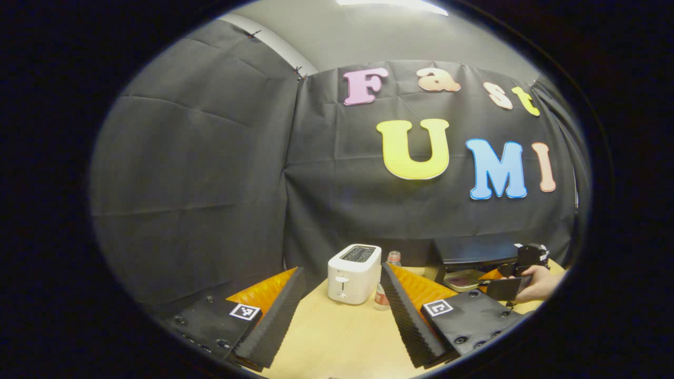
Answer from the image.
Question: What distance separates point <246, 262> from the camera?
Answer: That's 64.4 centimetres.

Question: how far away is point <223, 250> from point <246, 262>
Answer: Straight line: 14.3 centimetres.

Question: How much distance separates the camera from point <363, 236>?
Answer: Depth: 79.5 centimetres.

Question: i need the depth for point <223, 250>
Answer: 55.2 centimetres, roughly.

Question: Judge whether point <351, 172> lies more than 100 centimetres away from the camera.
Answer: no

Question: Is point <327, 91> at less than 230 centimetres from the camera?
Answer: yes

